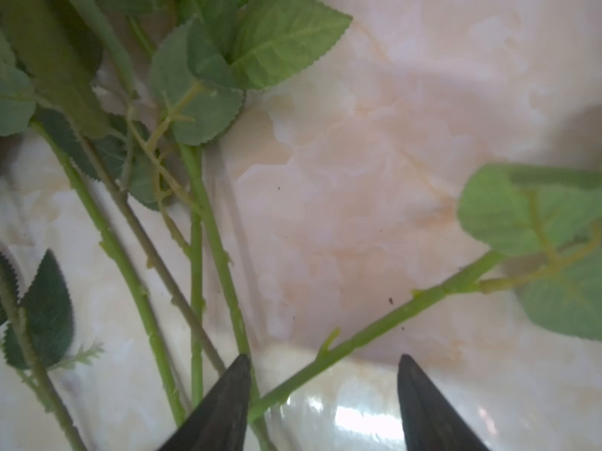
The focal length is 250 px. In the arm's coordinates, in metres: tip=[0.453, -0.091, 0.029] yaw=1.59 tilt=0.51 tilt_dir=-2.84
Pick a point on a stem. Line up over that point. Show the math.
Stem: at (26, 345)
Going straight down, the gripper lands at: (326, 346)
Error right in the image ≈ -0.150 m
Error up in the image ≈ -0.004 m
Image right, in the arm's axes = (cos(yaw), sin(yaw)) = (cos(1.59), sin(1.59)) = (-0.019, 1.000)
Image up, in the arm's axes = (-sin(yaw), cos(yaw)) = (-1.000, -0.019)
Move = error right × image right + error up × image up = -0.150 × (-0.019, 1.000) + (-0.004) × (-1.000, -0.019) = (0.007, -0.150) m
New position = tip + move = (0.453, -0.091) + (0.007, -0.150) = (0.460, -0.241) m
Length of the move = √(0.007² + (-0.150)²) = 0.150 m
Lined up before the move (within 0.02 m)? 0.150 ≥ 0.02, so no
